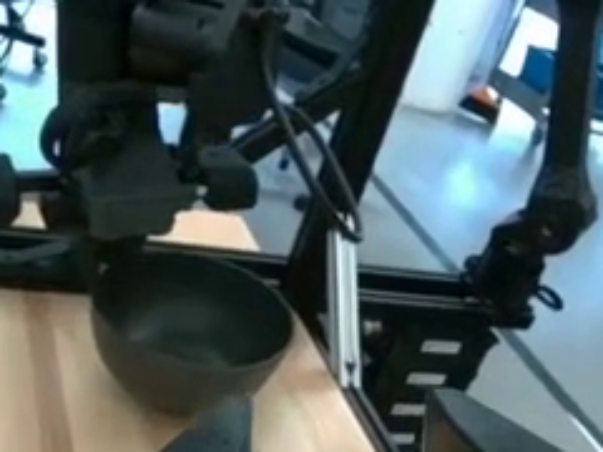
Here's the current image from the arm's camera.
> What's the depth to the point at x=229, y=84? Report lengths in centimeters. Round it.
43cm or so.
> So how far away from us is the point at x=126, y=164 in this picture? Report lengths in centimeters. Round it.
I'd say 46cm.
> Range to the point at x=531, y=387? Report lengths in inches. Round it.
Close to 103in.
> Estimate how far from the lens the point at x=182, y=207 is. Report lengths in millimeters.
About 452mm from the camera.
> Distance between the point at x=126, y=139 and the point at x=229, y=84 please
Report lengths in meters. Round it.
About 0.07m apart.
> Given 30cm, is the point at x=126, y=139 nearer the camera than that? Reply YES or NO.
NO
